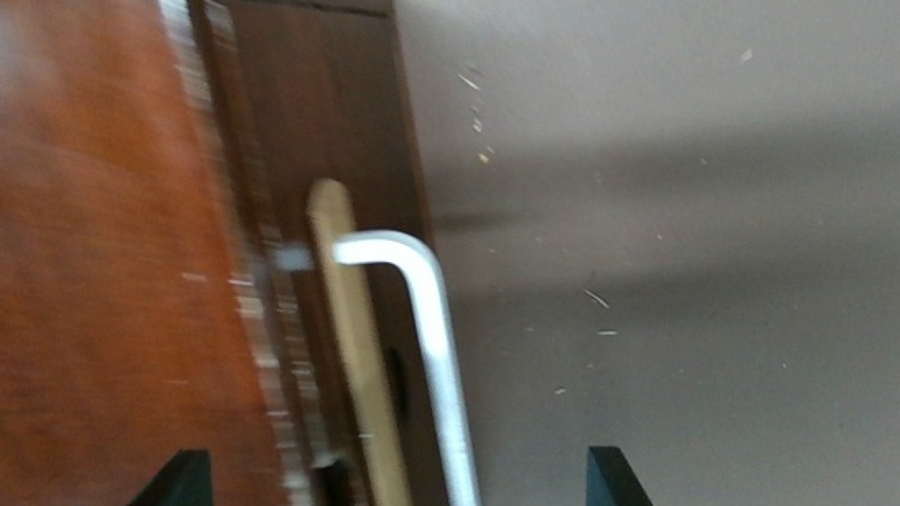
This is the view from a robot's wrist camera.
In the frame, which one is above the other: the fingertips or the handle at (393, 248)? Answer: the handle at (393, 248)
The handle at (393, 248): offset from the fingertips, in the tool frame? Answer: left: 0.005 m, up: 0.052 m, forward: 0.052 m
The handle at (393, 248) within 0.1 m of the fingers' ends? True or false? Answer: true
